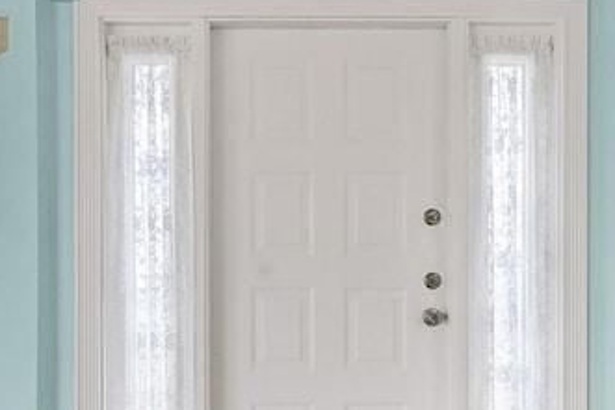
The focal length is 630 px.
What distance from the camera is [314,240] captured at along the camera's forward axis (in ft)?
8.14

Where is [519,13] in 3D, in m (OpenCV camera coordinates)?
(0.81, -0.73, 2.33)

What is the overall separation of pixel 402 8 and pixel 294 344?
1.36 metres

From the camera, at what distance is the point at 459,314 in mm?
2331

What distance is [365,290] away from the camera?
2465 millimetres

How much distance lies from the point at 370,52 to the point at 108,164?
1.08 m

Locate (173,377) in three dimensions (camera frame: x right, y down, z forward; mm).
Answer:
(-498, 655, 2469)

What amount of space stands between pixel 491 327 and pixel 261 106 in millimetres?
1237

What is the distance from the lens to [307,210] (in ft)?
8.17

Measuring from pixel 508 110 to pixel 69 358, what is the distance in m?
1.90

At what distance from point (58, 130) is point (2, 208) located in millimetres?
439

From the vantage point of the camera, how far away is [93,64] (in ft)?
8.14

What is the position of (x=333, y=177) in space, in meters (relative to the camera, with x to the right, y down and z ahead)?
(0.11, -0.11, 2.48)

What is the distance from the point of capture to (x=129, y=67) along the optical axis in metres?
2.52

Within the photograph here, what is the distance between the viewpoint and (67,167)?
8.14 ft

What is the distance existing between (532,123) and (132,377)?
5.94ft

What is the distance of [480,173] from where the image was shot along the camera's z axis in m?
2.35

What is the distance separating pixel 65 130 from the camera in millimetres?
2488
